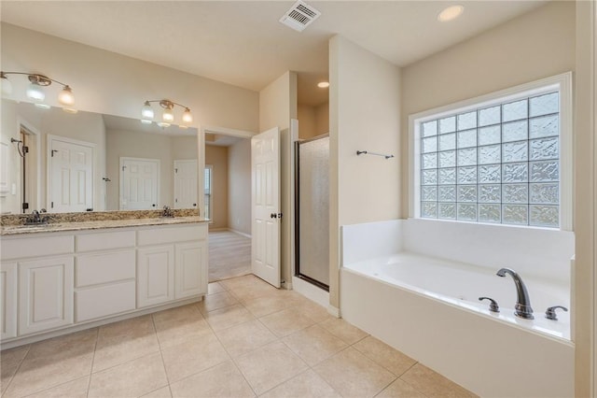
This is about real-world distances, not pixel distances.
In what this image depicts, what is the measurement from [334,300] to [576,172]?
1.92m

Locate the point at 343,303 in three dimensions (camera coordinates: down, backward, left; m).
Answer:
(0.99, -2.29, -0.43)

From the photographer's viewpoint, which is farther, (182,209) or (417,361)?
(182,209)

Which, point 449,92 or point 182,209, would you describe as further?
point 182,209

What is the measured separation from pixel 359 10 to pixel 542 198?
7.21 ft

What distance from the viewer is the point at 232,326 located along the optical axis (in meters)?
2.16

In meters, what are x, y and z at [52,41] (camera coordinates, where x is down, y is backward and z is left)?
(-1.51, -2.32, 2.36)

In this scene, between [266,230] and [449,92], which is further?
[266,230]

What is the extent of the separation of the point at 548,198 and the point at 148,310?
3.76 metres

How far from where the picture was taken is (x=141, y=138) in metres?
2.80

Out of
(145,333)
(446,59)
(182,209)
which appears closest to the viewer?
(145,333)

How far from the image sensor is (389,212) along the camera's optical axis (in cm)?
283

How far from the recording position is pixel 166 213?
291cm

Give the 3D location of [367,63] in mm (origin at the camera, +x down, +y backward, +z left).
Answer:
(-1431, -2566, -738)

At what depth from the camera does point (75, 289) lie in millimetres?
2010

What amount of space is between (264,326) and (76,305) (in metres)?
1.57

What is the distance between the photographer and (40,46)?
2.27 metres

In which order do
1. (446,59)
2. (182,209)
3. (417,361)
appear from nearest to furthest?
(417,361), (446,59), (182,209)

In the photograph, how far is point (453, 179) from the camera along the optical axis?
2643mm

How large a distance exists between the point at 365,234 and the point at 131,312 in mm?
2391

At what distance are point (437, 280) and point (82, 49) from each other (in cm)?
427

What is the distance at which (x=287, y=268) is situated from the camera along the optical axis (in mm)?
3072

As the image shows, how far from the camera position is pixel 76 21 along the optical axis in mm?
2141
